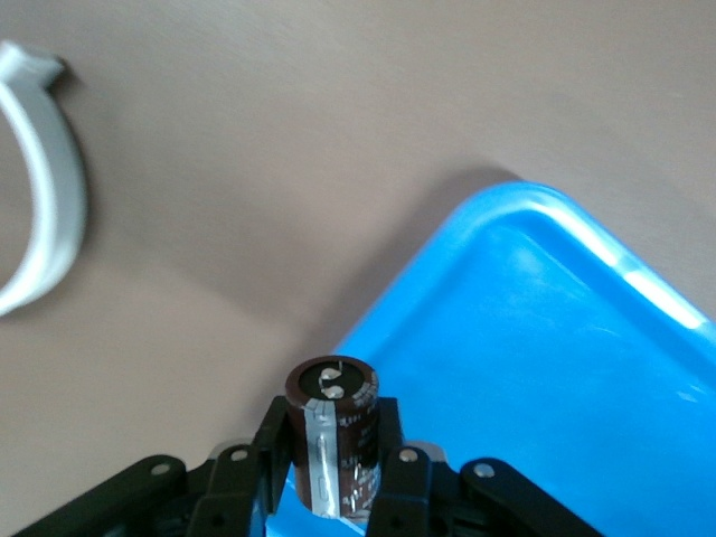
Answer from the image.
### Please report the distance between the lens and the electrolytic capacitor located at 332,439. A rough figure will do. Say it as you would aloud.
thirteen centimetres

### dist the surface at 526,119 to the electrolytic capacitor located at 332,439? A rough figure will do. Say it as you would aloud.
eighteen centimetres

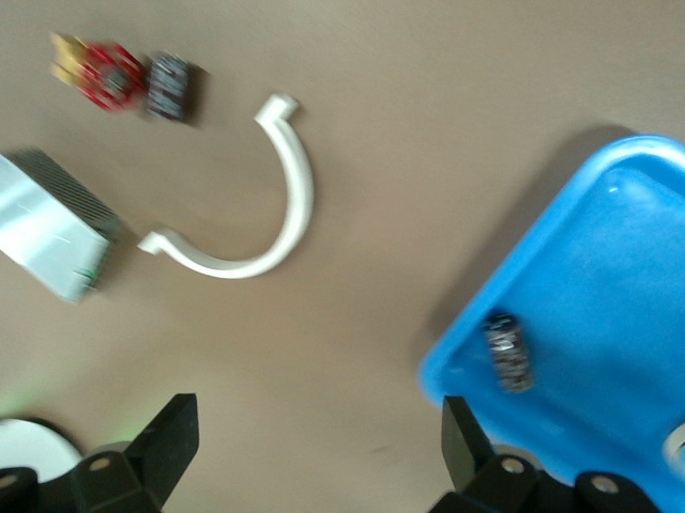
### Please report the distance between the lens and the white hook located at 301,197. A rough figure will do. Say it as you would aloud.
thirty-three centimetres

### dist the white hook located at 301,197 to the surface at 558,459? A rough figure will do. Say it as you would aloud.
thirty-two centimetres

